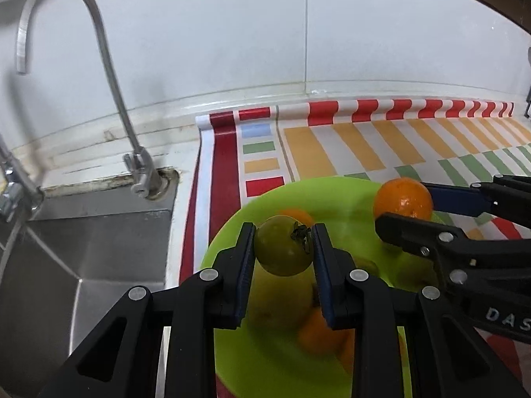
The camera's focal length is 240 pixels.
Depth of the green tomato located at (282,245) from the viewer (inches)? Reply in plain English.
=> From the lens, the green tomato located at (282,245) is about 3.8 in away.
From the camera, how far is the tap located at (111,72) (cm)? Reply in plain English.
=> The camera is separated from the tap located at (111,72) by 17.5 cm.
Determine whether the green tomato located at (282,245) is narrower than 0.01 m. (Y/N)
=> N.
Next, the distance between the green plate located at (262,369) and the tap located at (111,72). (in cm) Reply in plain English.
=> distance from the green plate located at (262,369) to the tap located at (111,72) is roughly 27.4 cm
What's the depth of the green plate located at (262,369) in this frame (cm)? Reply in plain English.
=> Looking through the camera, the green plate located at (262,369) is about 11.3 cm away.
